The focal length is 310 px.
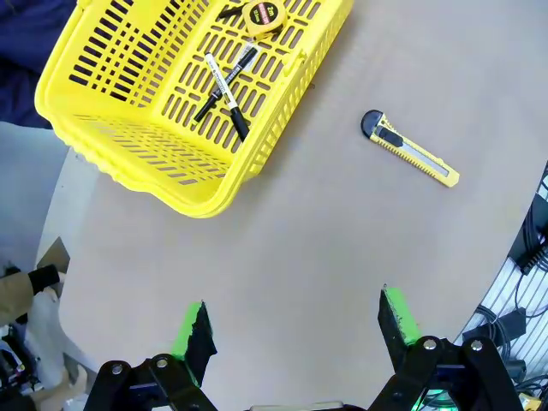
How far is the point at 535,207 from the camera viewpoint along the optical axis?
431 millimetres

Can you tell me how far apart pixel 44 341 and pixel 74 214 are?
3.491 ft

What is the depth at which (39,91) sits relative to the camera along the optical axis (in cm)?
24.5

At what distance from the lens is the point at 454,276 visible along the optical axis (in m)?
0.356

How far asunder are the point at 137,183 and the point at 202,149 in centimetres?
18.3

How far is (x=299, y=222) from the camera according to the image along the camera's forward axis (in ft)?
1.292

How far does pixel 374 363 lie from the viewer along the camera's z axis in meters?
0.382

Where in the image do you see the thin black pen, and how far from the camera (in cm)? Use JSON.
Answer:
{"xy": [205, 107], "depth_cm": 39.2}

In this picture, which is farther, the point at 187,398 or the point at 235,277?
the point at 235,277

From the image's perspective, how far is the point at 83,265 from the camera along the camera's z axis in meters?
0.472

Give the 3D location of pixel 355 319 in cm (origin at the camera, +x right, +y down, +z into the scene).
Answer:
(11.1, 14.9, 38.5)

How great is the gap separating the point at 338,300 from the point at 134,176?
0.292 m

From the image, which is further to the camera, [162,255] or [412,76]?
[162,255]

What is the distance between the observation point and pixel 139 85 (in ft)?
1.225

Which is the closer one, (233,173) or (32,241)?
(233,173)

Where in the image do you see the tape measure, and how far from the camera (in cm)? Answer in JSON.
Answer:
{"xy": [263, 13], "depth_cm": 35.9}

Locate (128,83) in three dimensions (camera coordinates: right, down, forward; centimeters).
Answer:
(-18.8, -16.2, 35.1)

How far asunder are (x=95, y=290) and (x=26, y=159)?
186.3cm

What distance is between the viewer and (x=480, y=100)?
33.7 centimetres
